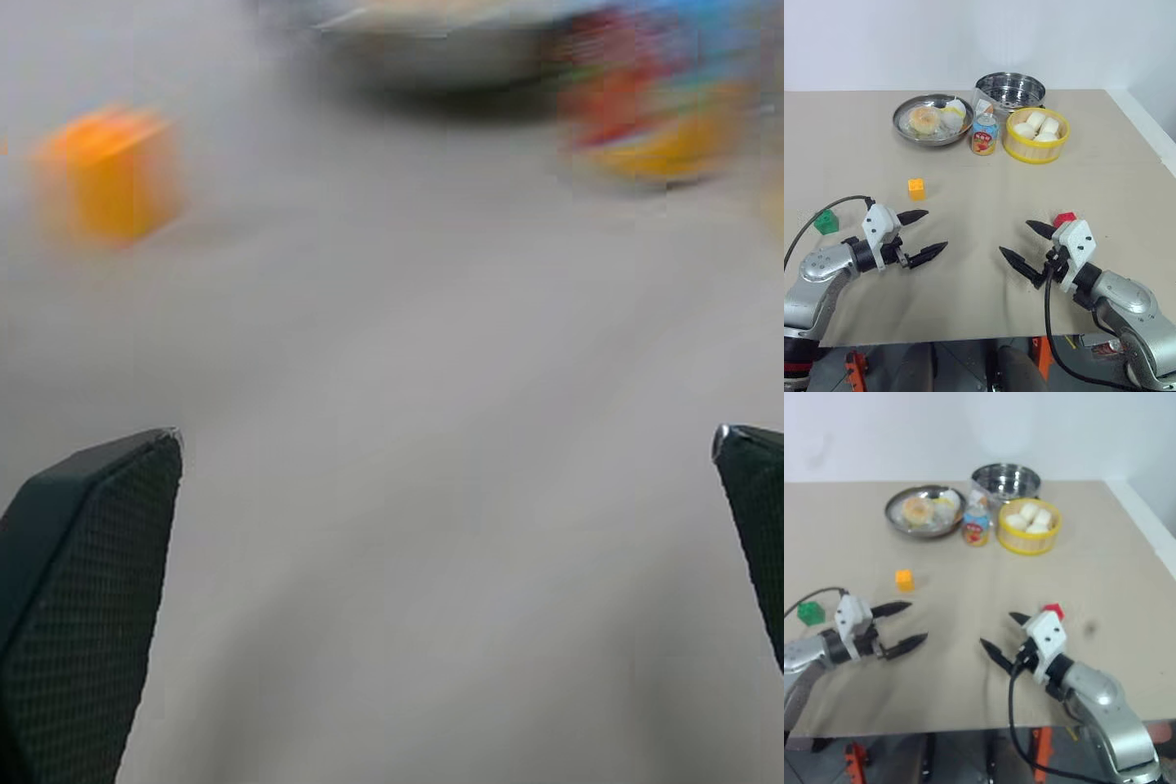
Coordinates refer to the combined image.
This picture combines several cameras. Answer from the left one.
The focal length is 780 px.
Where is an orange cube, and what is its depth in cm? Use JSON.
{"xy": [109, 177], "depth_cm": 27.7}
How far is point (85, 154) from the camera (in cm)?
27.2
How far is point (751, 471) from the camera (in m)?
0.09
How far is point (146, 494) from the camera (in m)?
0.09
